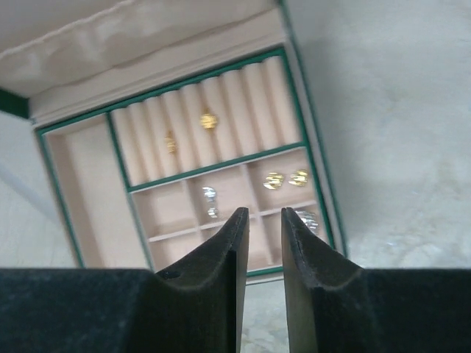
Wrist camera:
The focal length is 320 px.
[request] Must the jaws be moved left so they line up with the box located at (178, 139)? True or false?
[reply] True.
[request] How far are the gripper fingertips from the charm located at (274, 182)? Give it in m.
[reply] About 0.097 meters from the charm located at (274, 182).
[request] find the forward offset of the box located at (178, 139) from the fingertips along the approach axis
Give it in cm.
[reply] 9.6 centimeters or so.
